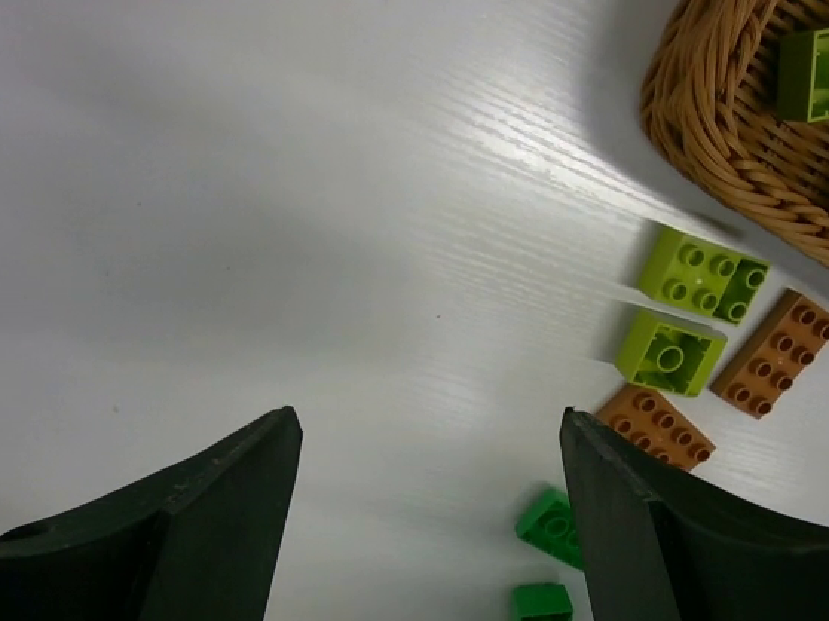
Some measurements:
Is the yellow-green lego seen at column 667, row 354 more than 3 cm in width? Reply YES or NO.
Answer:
YES
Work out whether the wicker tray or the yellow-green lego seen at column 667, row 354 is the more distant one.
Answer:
The yellow-green lego
